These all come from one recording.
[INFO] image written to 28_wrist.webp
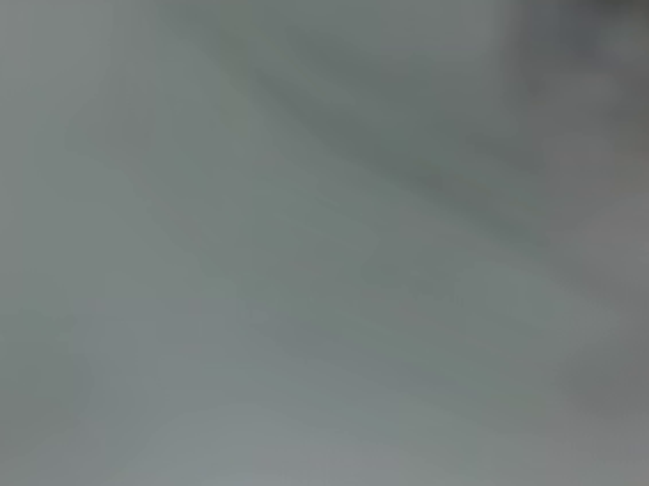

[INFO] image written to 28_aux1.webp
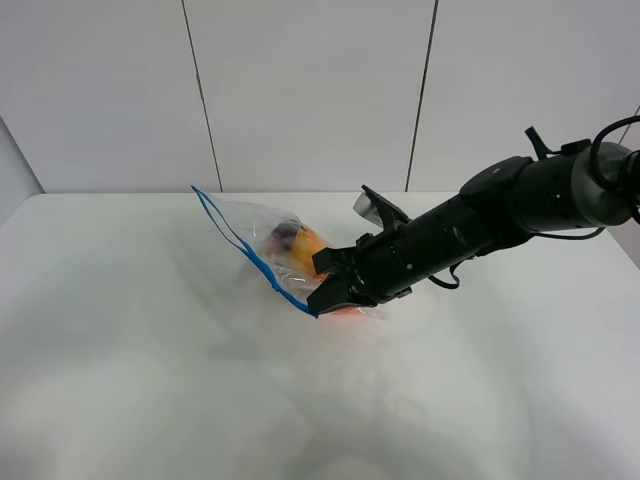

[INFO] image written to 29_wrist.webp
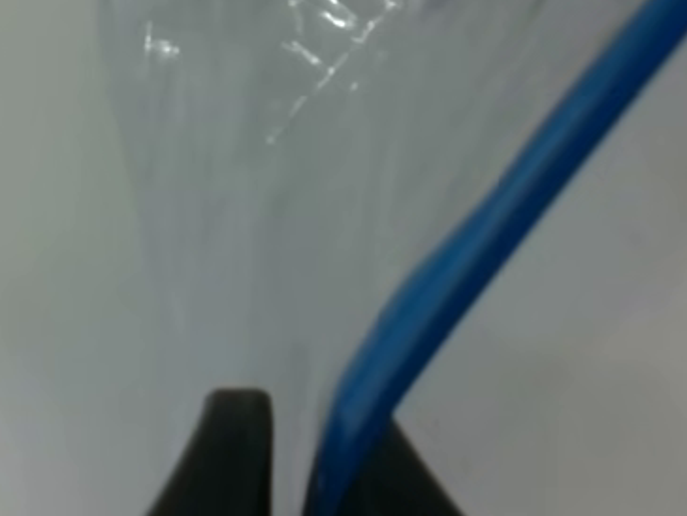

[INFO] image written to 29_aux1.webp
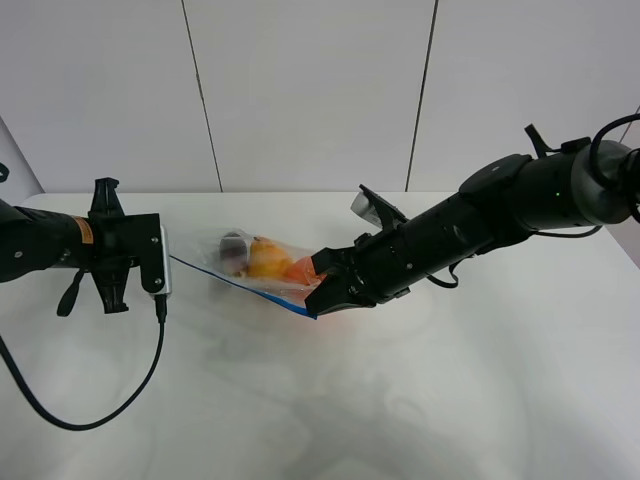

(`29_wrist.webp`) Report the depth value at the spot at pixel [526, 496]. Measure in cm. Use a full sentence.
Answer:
The camera is separated from the spot at pixel [526, 496] by 19.6 centimetres.
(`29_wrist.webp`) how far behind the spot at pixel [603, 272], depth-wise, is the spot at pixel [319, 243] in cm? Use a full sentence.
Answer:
The extra depth of the spot at pixel [319, 243] over the spot at pixel [603, 272] is 4.3 centimetres.
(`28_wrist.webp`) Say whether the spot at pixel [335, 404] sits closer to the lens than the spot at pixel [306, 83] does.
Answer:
yes
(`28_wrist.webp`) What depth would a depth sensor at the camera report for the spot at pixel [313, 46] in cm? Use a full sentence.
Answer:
Relative to the camera, the spot at pixel [313, 46] sits at a depth of 49.6 centimetres.
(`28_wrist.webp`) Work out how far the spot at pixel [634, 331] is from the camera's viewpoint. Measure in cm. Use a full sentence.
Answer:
From where the picture was taken, the spot at pixel [634, 331] is about 41.4 centimetres away.
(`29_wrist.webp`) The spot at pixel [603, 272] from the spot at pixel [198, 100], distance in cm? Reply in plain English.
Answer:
Straight-line distance, the spot at pixel [603, 272] to the spot at pixel [198, 100]: 9.9 centimetres.
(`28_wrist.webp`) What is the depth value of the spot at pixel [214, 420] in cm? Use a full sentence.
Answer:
The spot at pixel [214, 420] is at a depth of 38.3 centimetres.
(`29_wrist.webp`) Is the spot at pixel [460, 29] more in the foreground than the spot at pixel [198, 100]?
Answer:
yes
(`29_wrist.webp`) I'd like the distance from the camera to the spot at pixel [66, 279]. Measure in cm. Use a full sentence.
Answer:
The estimated depth of the spot at pixel [66, 279] from the camera is 27.3 centimetres.
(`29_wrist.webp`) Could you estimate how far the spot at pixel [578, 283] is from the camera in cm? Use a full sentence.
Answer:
The distance between the lens and the spot at pixel [578, 283] is 18.8 centimetres.
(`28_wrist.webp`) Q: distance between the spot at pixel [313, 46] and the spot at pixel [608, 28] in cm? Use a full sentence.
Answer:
Going straight from the spot at pixel [313, 46] to the spot at pixel [608, 28] covers 10.8 centimetres.
